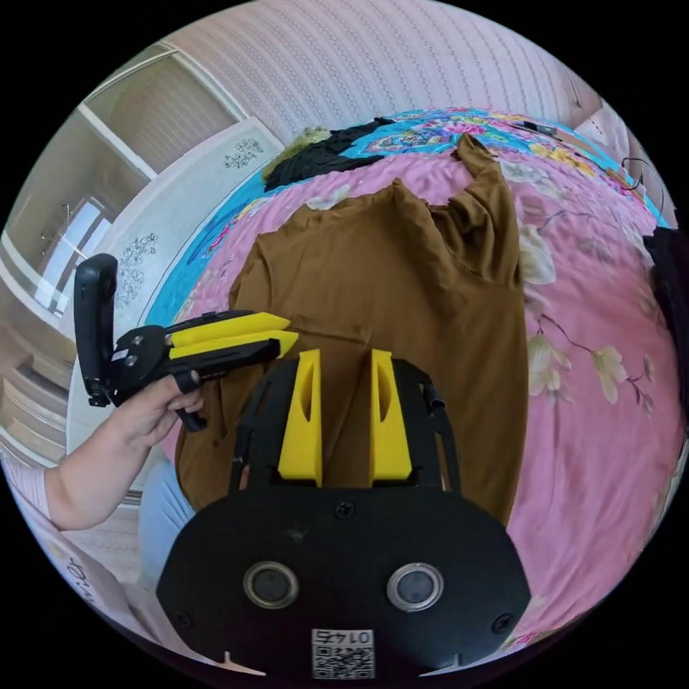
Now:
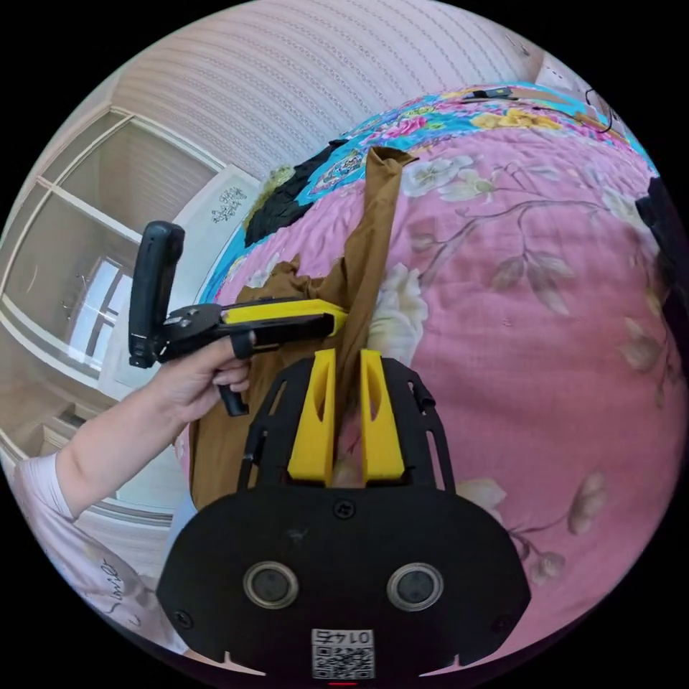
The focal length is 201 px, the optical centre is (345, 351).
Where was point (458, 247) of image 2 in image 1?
[557, 221]
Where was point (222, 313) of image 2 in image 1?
moved
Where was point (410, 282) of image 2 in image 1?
[531, 230]
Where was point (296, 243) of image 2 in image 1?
[378, 179]
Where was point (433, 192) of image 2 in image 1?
[527, 184]
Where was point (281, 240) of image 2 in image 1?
[343, 178]
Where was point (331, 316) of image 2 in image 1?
moved
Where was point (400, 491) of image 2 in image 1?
on the gripper
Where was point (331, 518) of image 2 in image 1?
on the gripper
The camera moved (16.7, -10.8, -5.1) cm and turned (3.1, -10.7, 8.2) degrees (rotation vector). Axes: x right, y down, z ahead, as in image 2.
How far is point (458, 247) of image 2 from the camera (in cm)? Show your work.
Same point in image 1: (557, 221)
Lens distortion: too large to triangulate
Depth ≈ 14.1 cm
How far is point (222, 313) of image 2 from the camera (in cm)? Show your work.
Same point in image 1: it moved, so can't triangulate
Depth ≈ 14.7 cm
